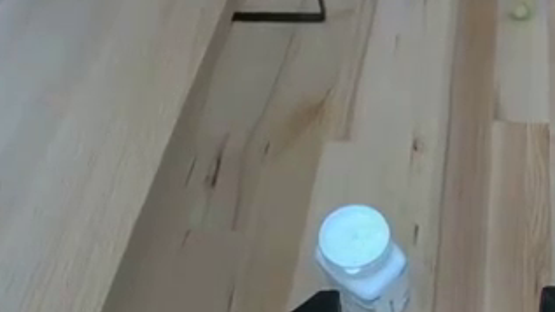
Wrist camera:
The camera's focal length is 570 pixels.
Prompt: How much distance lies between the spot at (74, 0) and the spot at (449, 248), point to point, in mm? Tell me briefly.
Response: As the crow flies, the spot at (74, 0) to the spot at (449, 248) is 278 mm.

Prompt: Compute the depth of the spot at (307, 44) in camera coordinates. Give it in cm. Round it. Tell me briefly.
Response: Looking through the camera, the spot at (307, 44) is about 53 cm away.

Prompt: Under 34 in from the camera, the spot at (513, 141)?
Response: yep

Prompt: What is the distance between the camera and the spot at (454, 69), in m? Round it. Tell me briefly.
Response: Seen from the camera, the spot at (454, 69) lies at a depth of 0.47 m.

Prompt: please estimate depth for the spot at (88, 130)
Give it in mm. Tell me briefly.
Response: The spot at (88, 130) has a depth from the camera of 304 mm.

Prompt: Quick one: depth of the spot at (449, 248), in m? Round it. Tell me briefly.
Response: The spot at (449, 248) sits 0.37 m from the camera.

